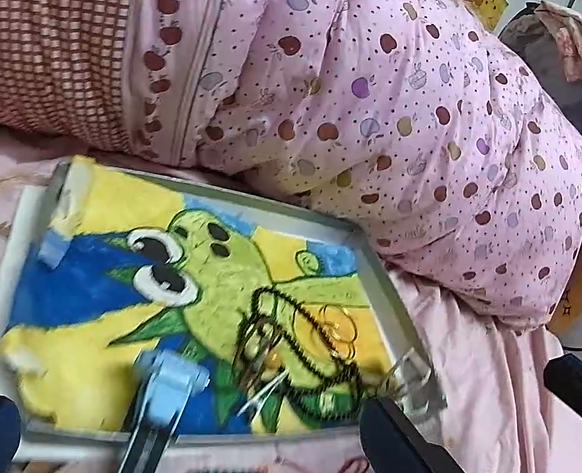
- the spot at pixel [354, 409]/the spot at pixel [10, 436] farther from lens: spot at pixel [354, 409]
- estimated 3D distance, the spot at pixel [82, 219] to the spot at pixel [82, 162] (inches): 2.0
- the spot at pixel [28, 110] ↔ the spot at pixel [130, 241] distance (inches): 6.4
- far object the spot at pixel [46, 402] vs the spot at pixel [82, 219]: spot at pixel [82, 219]
